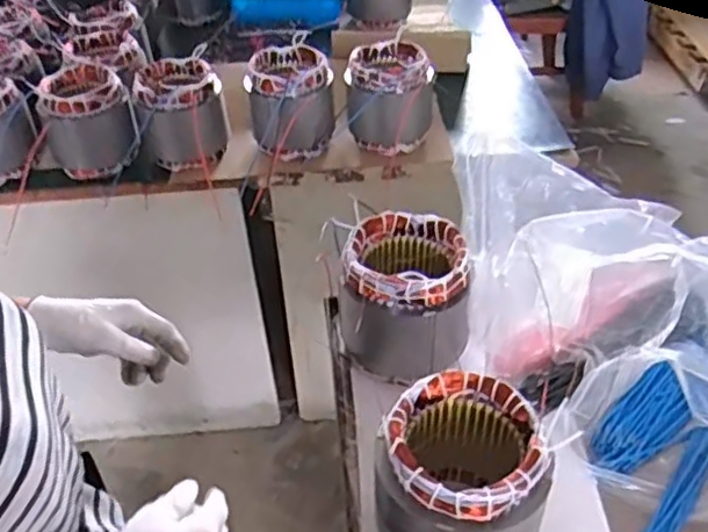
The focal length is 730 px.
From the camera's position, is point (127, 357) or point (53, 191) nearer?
point (127, 357)

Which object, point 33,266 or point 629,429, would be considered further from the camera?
point 33,266

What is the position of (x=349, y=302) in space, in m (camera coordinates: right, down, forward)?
(-0.005, 0.043, 0.857)

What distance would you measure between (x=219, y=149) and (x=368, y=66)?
33.2cm

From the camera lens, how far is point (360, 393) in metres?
0.871

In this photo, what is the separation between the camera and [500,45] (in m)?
2.464

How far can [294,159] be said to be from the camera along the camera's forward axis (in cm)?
138.3

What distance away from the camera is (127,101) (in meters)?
1.351

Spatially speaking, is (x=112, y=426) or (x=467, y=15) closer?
(x=112, y=426)

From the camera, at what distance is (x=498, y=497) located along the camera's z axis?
1.953 ft

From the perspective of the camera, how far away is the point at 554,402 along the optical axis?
860 mm

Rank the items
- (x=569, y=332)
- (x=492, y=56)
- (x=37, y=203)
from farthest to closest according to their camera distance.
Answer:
(x=492, y=56), (x=37, y=203), (x=569, y=332)

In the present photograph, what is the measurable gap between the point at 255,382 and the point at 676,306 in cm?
118.6

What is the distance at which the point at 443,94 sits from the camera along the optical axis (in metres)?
1.594

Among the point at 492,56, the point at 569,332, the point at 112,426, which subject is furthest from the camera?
the point at 492,56

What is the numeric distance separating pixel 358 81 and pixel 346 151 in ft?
0.436

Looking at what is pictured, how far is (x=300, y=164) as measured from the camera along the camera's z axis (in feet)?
4.570

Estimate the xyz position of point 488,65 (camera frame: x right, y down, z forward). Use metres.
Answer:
(0.455, -0.679, 2.474)

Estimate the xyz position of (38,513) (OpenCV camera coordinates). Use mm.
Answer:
(-217, 171, 503)

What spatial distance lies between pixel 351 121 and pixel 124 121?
1.385ft

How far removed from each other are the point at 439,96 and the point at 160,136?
0.597 metres

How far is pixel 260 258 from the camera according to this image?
153.5 centimetres

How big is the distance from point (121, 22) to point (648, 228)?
1.258 metres
